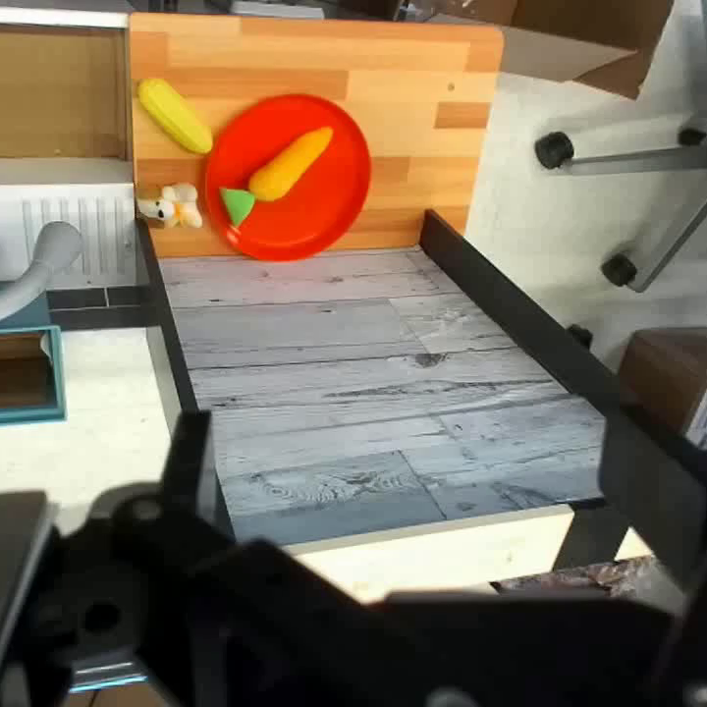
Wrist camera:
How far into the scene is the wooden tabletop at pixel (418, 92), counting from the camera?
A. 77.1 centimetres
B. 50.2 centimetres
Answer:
A.
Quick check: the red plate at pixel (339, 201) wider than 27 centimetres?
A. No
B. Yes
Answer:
A.
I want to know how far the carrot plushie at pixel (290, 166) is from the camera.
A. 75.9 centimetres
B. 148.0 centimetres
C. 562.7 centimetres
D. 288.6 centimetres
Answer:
A.
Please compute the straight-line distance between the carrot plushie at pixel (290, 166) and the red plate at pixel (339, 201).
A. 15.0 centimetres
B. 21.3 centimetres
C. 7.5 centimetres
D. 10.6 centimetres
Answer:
C.
